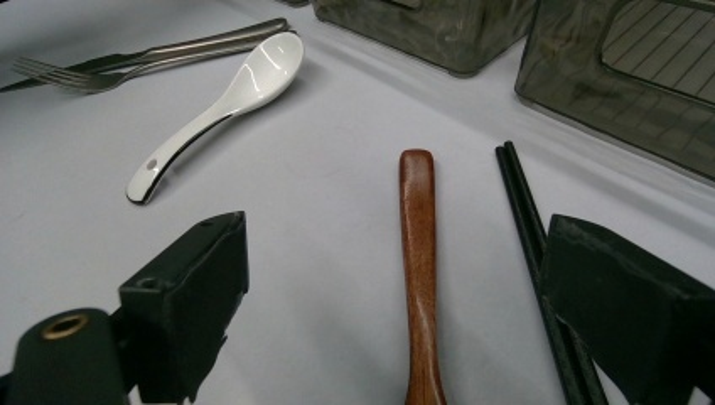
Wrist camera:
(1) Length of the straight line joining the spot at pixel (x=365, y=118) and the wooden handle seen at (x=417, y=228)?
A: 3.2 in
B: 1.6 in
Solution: A
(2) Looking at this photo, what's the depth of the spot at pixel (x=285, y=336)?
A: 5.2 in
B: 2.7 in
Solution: A
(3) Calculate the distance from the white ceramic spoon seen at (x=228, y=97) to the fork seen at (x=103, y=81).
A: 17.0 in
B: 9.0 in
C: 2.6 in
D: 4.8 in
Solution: D
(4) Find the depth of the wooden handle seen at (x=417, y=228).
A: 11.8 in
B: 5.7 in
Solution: B
